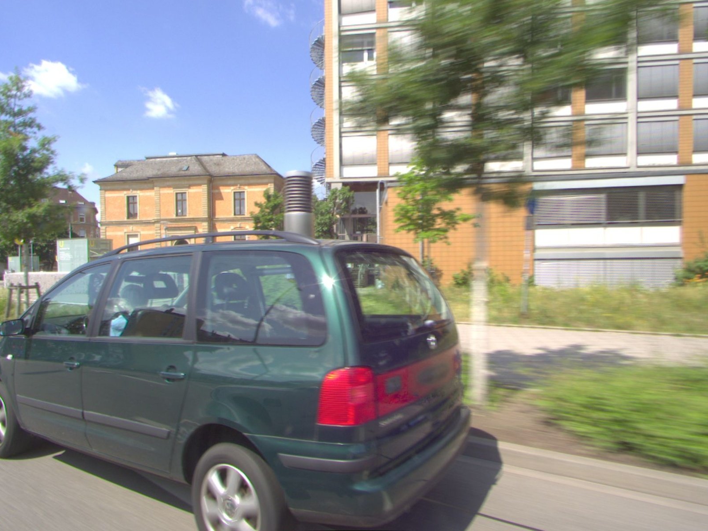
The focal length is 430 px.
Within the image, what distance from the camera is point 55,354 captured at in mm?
3155

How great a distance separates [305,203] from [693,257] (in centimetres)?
1591

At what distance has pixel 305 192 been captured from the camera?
13591 mm

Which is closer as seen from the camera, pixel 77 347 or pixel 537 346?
pixel 77 347

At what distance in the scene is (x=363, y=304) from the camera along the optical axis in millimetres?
2007

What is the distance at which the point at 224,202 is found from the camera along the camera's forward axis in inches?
1822

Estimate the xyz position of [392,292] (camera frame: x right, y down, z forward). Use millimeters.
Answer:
(169, 114, 1919)

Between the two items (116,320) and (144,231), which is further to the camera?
(144,231)

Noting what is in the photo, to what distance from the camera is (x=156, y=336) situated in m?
2.99

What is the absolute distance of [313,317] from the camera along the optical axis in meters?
2.80

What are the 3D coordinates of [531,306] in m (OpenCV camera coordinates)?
(4.50, 1.00, 11.03)

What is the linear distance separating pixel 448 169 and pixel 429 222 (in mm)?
10366

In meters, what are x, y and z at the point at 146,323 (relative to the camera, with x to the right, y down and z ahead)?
(-1.42, 0.38, 2.97)

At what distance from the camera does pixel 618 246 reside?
1845 cm

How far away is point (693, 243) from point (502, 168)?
17.8 m

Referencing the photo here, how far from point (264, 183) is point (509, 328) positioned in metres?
39.4

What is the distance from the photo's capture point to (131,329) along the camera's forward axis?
268 cm

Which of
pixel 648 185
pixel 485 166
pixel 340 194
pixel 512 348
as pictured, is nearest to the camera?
pixel 485 166

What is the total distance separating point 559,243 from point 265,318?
19.0 metres

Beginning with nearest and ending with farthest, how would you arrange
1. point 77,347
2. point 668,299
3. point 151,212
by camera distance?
1. point 77,347
2. point 668,299
3. point 151,212

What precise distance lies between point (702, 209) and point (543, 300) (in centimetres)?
1164

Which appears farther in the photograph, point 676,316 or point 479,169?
point 676,316

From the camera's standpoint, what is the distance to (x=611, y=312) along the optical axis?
10328 mm
